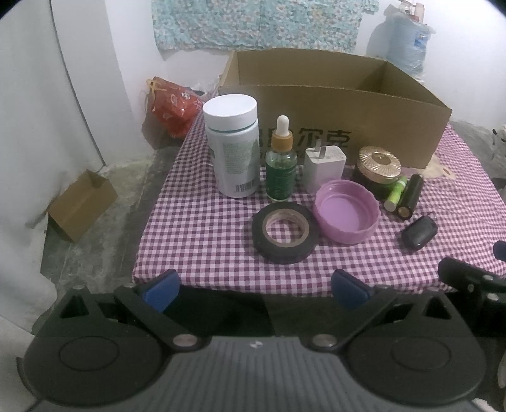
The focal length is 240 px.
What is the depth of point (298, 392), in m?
0.040
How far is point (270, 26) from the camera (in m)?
1.053
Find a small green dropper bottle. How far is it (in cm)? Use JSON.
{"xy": [281, 159], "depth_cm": 26.3}
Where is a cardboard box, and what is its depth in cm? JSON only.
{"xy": [79, 218], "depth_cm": 75.1}
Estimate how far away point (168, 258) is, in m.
0.273
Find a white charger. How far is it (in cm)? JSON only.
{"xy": [324, 162], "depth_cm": 27.5}
